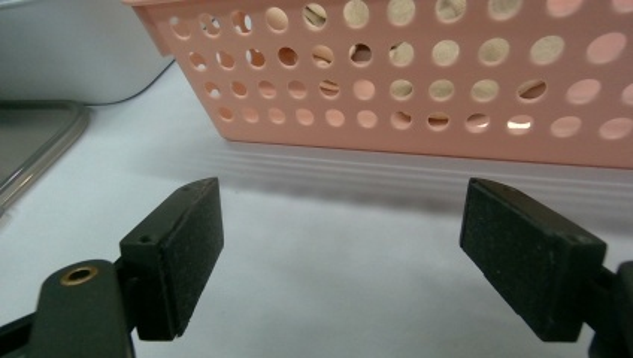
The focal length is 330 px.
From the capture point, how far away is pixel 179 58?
0.149m

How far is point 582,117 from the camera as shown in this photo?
0.381 ft

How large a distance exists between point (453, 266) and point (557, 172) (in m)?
0.065

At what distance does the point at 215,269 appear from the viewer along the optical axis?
13.5cm

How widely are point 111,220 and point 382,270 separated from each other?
0.138 m

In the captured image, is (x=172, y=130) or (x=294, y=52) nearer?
(x=294, y=52)

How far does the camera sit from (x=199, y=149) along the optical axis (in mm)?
192

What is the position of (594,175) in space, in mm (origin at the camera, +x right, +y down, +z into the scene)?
(114, -2, 131)

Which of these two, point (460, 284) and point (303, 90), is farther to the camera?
point (303, 90)

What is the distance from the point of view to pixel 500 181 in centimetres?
13.8

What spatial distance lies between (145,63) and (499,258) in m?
0.267

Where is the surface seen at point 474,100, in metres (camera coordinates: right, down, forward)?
(0.061, -0.030, 0.123)

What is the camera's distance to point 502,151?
0.139m

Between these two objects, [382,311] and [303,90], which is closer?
[382,311]

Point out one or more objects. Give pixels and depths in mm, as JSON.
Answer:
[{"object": "basket", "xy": [417, 82], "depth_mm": 124}]

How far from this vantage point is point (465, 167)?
146mm

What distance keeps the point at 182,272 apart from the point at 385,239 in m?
0.082

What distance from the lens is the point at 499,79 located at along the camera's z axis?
11.4cm
